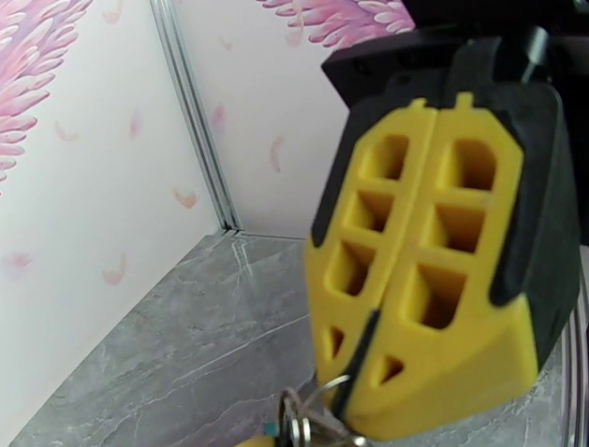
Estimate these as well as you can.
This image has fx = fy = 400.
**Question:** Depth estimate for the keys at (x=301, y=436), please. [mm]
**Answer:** 72

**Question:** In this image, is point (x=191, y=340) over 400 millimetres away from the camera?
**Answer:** Yes

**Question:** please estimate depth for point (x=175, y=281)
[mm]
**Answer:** 734

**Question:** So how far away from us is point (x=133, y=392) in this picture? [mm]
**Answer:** 493

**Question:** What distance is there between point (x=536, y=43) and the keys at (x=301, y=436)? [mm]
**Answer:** 98

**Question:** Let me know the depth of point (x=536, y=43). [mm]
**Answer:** 65

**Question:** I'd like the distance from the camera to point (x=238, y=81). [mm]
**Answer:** 740

